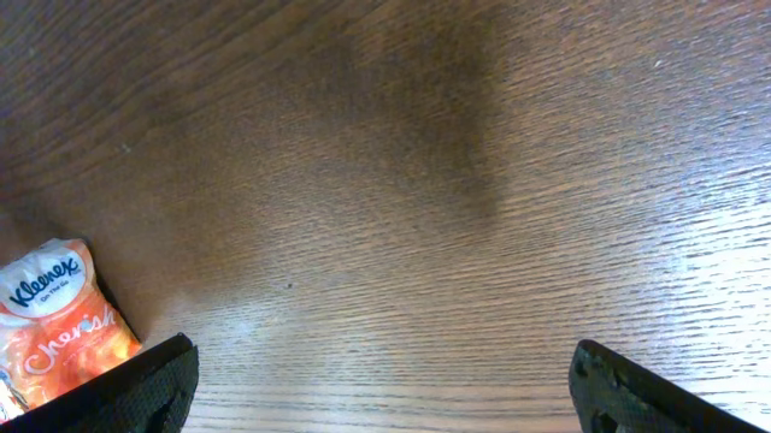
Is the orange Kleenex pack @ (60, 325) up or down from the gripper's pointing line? down
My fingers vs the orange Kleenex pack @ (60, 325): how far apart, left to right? left 15 centimetres
